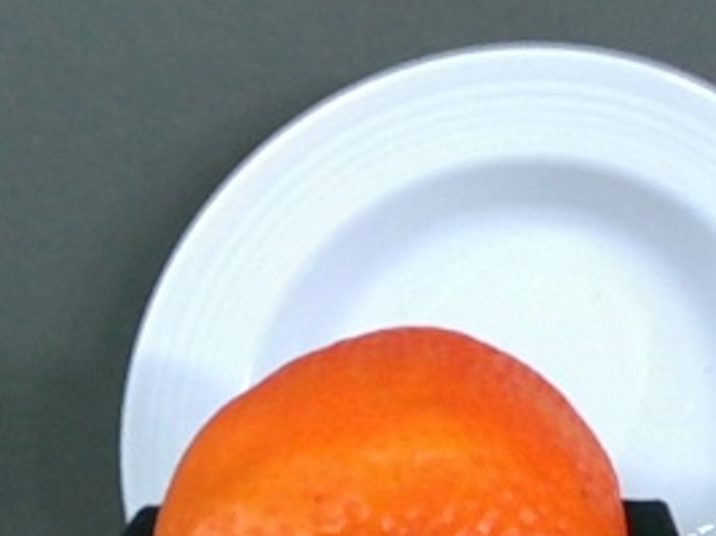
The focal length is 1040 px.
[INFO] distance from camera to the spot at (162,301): 27.8 cm
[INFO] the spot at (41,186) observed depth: 31.0 cm
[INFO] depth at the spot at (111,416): 31.9 cm
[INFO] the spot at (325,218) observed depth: 28.1 cm
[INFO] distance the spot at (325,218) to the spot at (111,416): 9.4 cm
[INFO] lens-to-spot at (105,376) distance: 31.8 cm
